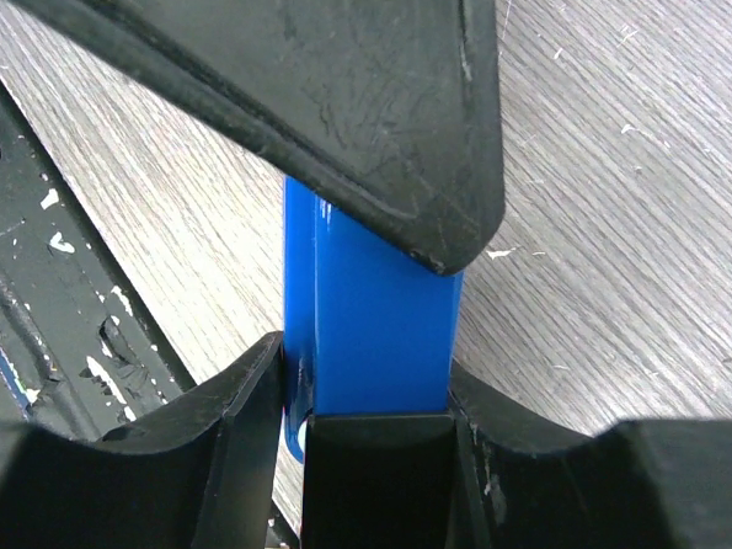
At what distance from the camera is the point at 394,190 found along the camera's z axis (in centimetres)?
6.3

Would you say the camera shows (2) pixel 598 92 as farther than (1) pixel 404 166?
Yes

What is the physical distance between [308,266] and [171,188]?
11.0cm

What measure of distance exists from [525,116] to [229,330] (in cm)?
13.0

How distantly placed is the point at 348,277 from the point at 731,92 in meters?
0.150

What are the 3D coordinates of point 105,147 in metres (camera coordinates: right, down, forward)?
(-0.109, -0.053, 0.199)

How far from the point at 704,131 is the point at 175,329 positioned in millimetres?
194

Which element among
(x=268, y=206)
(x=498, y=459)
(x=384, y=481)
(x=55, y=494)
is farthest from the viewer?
(x=268, y=206)

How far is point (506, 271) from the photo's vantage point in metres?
0.162

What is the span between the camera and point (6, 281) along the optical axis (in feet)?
0.656

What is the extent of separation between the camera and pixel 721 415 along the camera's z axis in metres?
0.145

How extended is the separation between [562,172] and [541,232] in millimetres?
21

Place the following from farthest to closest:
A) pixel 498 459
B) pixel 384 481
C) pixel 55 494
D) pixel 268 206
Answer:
pixel 268 206, pixel 384 481, pixel 498 459, pixel 55 494

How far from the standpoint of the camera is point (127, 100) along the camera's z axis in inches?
7.88

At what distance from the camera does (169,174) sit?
19.2cm

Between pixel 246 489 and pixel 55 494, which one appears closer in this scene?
pixel 55 494

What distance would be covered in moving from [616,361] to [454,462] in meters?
0.089

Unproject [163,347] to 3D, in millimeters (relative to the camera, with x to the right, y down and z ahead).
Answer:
(-78, 28, 183)

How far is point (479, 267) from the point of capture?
164mm

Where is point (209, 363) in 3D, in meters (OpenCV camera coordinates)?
(-0.058, 0.033, 0.178)

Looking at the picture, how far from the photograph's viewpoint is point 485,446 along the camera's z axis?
0.068 metres

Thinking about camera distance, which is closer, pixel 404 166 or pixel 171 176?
pixel 404 166

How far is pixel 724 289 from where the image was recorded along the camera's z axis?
14.9cm
